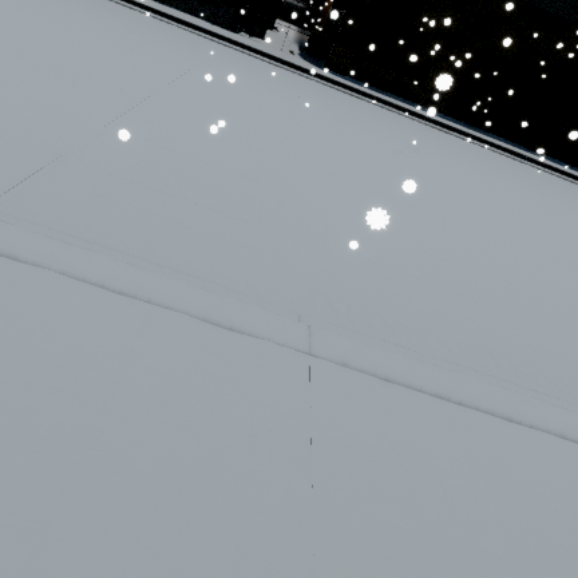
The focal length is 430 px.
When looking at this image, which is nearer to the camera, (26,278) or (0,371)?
(0,371)

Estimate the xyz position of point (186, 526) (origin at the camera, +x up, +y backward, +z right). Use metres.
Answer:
(-1.11, -2.09, -0.49)

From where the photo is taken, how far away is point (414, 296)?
17.5ft

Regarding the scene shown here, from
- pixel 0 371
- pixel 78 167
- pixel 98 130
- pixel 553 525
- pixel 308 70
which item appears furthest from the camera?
pixel 308 70

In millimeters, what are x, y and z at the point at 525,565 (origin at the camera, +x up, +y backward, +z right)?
(-1559, -2706, 1333)

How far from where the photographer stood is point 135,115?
6.59 m

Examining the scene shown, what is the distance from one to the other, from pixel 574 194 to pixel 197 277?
1677cm

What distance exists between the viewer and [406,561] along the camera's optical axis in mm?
2427

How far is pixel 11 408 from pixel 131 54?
9.98m

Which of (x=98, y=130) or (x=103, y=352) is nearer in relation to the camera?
(x=103, y=352)

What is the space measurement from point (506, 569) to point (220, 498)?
167 cm

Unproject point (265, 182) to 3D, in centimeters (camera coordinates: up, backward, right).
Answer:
(163, -637, -37)

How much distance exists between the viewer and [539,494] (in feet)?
10.4

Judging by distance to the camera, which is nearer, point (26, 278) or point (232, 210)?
point (26, 278)

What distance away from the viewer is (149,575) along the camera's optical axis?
6.18 ft

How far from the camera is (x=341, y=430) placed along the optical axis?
114 inches

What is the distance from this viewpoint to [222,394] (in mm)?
2754

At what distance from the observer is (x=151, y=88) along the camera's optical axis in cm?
800

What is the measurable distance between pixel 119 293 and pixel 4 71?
5.52 m

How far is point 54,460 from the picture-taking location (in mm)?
2053

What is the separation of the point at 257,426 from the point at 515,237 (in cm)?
806

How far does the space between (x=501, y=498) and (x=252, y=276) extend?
2641 millimetres

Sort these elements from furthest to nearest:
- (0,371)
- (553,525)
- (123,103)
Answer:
(123,103)
(553,525)
(0,371)
